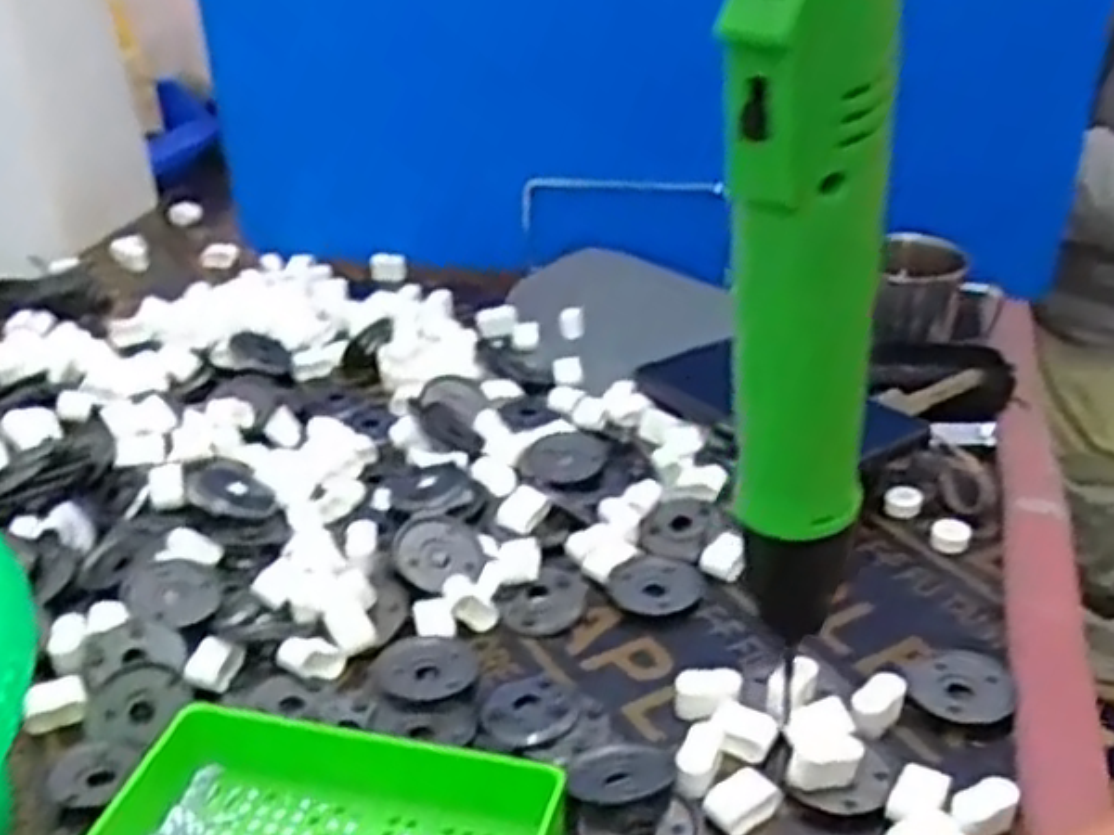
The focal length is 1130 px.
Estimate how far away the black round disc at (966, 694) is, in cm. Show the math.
Edges: (908, 689), (1014, 689)
Physical size: about 4.4 cm
Size in pixels = 1014 - 908 = 106 px
Depth = focal length * physical size / size in pixels = 1130 * 4.4 / 106 = 46.9 cm
